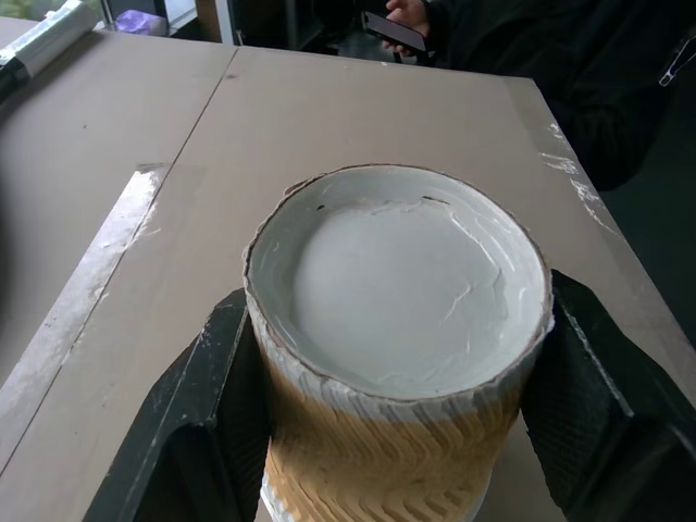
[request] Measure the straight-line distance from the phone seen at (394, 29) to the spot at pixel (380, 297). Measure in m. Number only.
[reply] 0.980
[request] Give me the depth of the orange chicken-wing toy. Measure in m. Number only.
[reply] Not in this picture.
